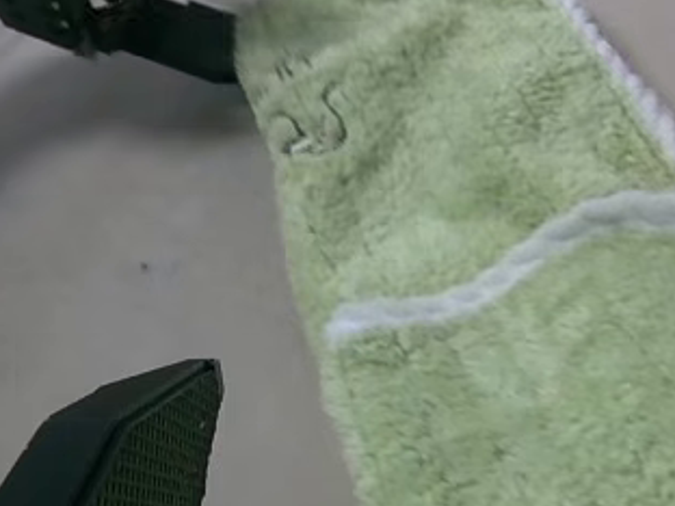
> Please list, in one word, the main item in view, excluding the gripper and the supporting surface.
Cloth
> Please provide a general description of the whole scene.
A light green, fluffy cloth with white cord-like trim lies across a plain grey surface. Dark gripper fingers are visible at the left, and the upper one meets the edge of the cloth. The image is somewhat blurry.
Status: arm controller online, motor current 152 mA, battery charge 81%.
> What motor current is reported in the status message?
The reported motor current is 152 mA.
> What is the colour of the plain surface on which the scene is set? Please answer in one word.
Grey
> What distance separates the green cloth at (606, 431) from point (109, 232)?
Close to 19.0 centimeters.
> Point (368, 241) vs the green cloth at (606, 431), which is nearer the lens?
The green cloth at (606, 431) is the nearer one.
